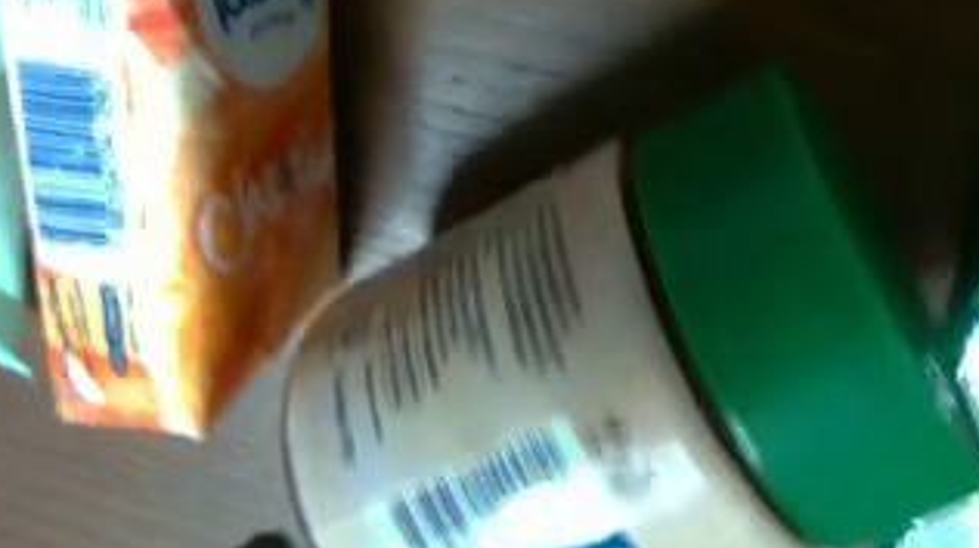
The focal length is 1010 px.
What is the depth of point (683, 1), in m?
0.16
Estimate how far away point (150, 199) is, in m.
0.13
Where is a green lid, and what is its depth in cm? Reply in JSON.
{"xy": [797, 314], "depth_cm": 11.2}
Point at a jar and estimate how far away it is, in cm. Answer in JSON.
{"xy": [627, 407], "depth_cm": 11.5}
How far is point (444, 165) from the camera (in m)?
0.18
